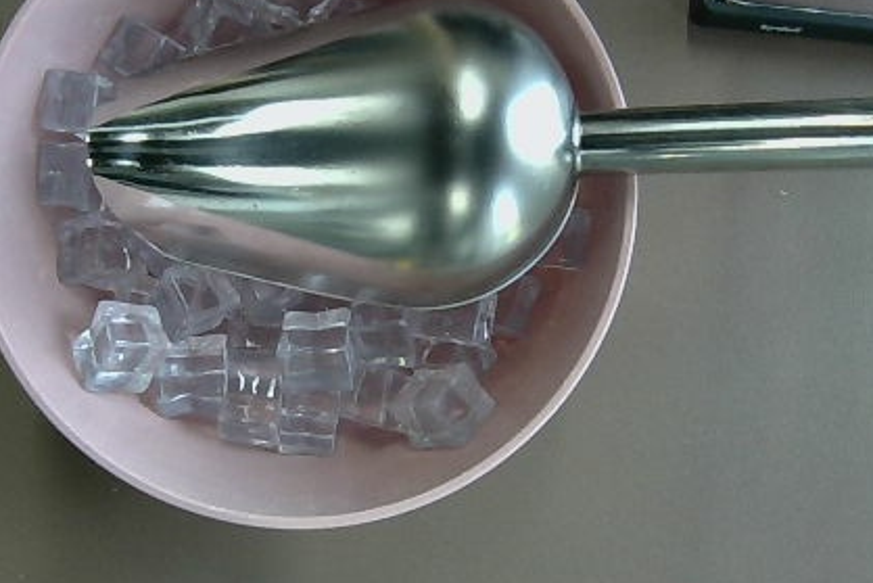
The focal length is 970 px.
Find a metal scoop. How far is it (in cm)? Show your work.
Position in the image: (395, 161)
Opposite edges: (481, 8), (550, 242)
Apparent size = sqrt((550 - 481)^2 + (242 - 8)^2) = 244 px
Physical size: about 7.1 cm
Depth = focal length * physical size / apparent size = 970 * 7.1 / 244 = 28.2 cm
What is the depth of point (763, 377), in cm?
38.1
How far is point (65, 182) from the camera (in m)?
0.32
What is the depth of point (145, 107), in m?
0.30
